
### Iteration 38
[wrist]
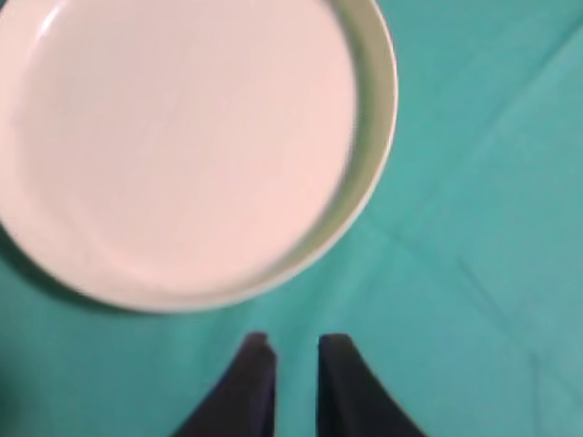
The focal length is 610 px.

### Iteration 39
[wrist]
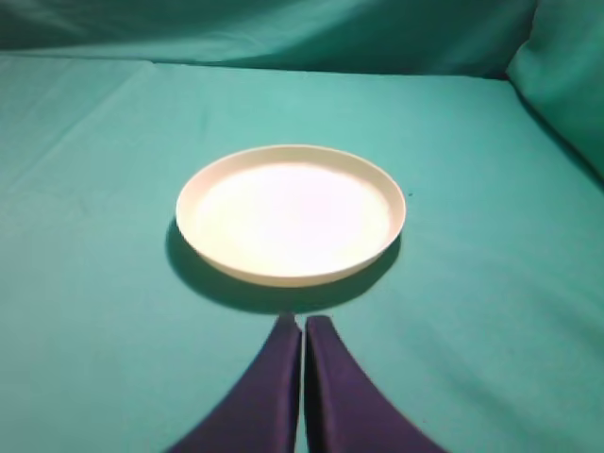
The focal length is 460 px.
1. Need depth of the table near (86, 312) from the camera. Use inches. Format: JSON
{"answer_in": 12.1}
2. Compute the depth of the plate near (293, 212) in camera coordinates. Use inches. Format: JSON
{"answer_in": 15.6}
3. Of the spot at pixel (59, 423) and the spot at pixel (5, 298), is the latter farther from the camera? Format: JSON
{"answer": true}
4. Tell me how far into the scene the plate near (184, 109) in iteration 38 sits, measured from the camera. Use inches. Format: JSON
{"answer_in": 11.9}
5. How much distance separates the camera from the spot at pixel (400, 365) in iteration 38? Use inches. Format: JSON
{"answer_in": 10.8}
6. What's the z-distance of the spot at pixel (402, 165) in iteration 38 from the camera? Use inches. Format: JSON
{"answer_in": 11.8}
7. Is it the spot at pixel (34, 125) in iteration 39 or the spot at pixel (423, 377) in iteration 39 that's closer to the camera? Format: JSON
{"answer": "spot at pixel (423, 377) in iteration 39"}
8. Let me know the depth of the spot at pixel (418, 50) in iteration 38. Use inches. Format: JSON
{"answer_in": 12.4}
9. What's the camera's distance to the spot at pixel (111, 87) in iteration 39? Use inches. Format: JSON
{"answer_in": 24.8}
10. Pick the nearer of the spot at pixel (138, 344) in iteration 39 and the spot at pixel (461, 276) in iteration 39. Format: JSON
{"answer": "spot at pixel (138, 344) in iteration 39"}
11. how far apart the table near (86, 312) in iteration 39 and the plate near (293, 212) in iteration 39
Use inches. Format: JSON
{"answer_in": 6.9}
